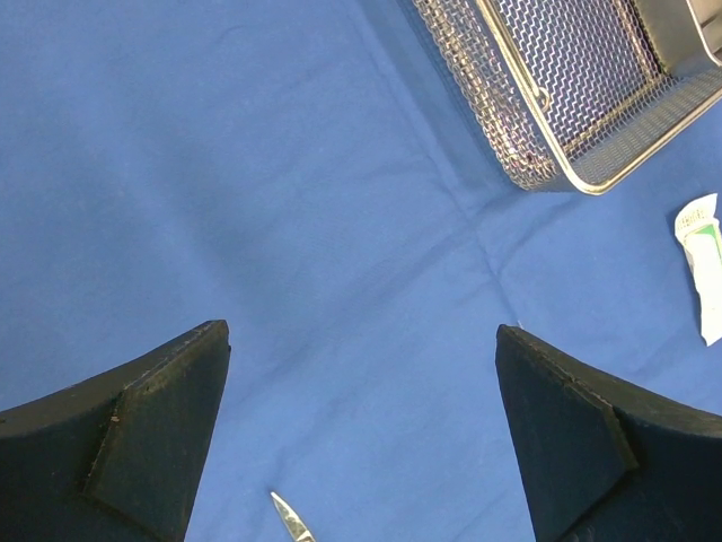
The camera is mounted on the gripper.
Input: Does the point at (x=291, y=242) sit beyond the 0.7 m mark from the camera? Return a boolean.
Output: False
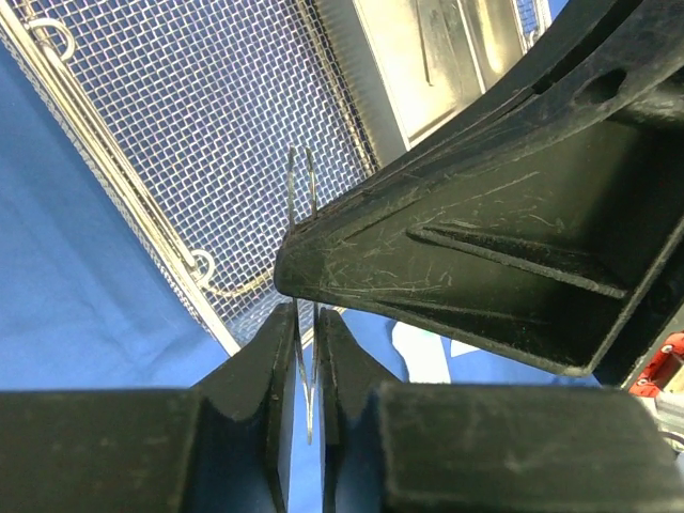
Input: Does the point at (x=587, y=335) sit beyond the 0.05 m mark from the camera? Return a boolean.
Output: True
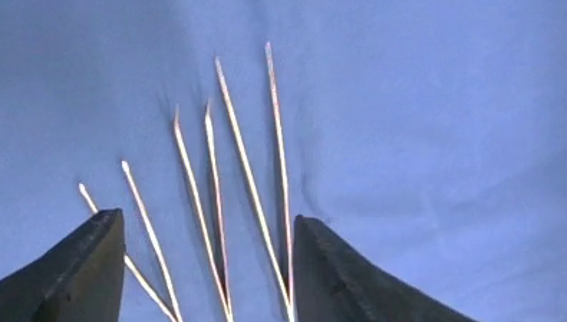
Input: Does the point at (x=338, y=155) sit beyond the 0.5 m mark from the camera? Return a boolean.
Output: False
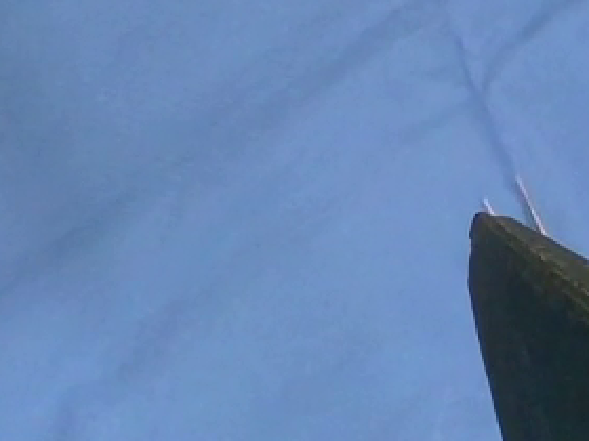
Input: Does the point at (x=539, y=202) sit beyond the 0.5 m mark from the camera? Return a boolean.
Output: False
